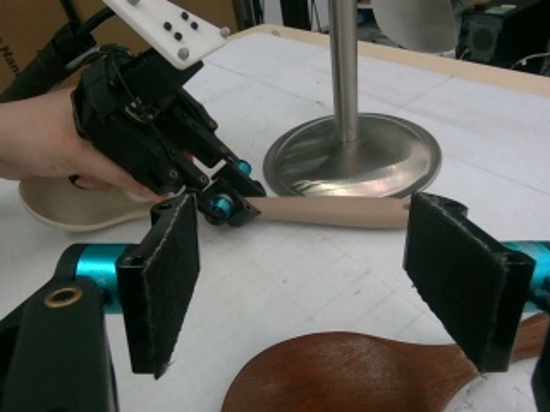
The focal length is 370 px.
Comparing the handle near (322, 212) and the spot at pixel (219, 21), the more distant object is the spot at pixel (219, 21).
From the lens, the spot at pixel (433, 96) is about 38.1 cm away.
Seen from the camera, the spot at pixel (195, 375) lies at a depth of 19.6 cm.
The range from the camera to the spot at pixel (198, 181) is 23.5 cm.
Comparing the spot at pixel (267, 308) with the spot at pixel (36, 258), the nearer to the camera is the spot at pixel (267, 308).
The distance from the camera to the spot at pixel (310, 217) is 25.7 cm.
